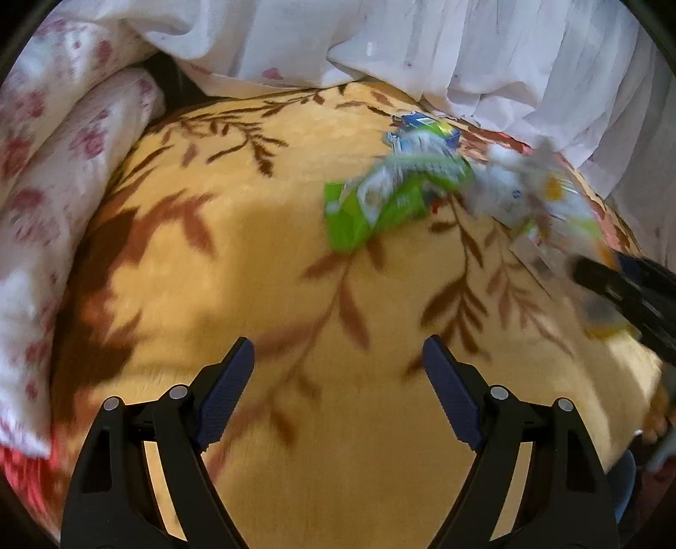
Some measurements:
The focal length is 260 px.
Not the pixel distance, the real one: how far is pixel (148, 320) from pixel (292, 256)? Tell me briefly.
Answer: Best guess: 12.3 centimeters.
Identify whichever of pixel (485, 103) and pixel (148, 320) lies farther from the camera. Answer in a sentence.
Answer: Pixel (485, 103) is further away.
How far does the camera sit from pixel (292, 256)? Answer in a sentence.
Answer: Its depth is about 18.7 centimeters.
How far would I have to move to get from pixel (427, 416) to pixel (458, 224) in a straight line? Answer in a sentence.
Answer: I'd say 18.1 centimeters.
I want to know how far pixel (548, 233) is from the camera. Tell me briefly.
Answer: 19.5 centimeters, roughly.
